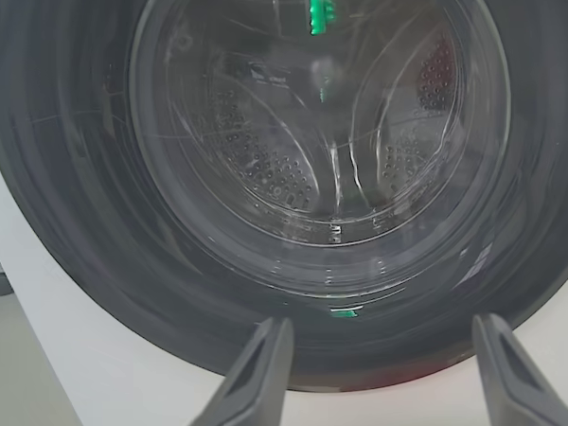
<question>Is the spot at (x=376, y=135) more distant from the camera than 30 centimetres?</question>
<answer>Yes</answer>
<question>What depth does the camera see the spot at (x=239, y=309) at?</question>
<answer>I'd estimate 42.5 centimetres.</answer>
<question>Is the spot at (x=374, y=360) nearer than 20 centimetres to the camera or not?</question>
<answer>No</answer>
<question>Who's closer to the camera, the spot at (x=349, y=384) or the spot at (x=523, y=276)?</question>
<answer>The spot at (x=523, y=276) sits closer.</answer>
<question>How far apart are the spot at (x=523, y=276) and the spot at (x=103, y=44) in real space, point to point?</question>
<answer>Straight line: 37.6 centimetres.</answer>
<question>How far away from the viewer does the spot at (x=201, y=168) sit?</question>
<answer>43.5 centimetres, roughly.</answer>
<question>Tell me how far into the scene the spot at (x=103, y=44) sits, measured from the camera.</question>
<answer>38.4 centimetres.</answer>
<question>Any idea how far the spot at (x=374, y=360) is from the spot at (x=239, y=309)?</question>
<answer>About 13.2 centimetres, straight-line.</answer>
